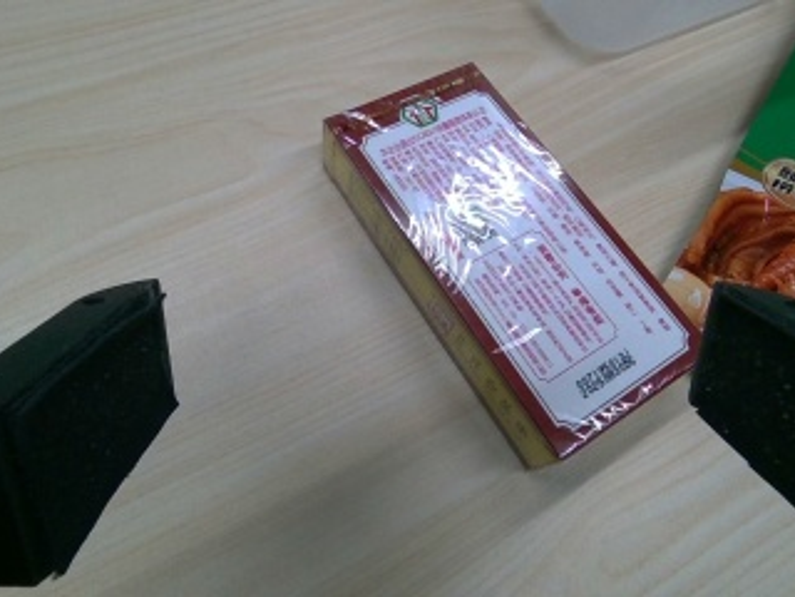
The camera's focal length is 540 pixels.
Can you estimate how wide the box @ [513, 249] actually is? 2.4 inches
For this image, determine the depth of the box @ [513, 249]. 6.1 inches
